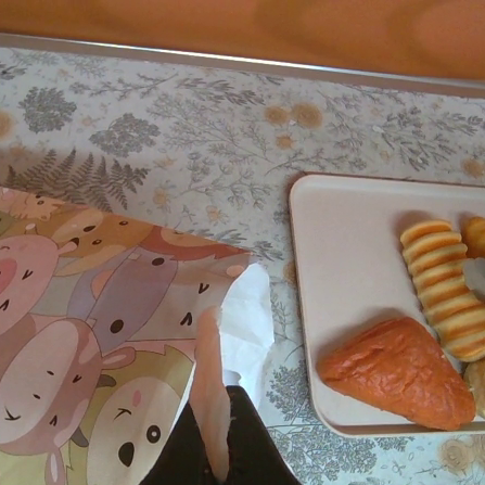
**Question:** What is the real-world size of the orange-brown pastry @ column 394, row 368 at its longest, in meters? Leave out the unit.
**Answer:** 0.120

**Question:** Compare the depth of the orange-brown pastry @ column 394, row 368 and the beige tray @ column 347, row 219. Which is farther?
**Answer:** beige tray

